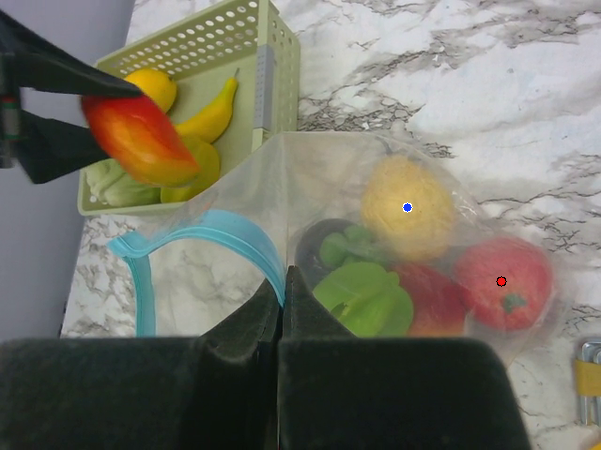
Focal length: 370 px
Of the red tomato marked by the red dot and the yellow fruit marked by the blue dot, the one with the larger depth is the yellow fruit.
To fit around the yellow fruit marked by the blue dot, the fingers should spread 9.3 cm.
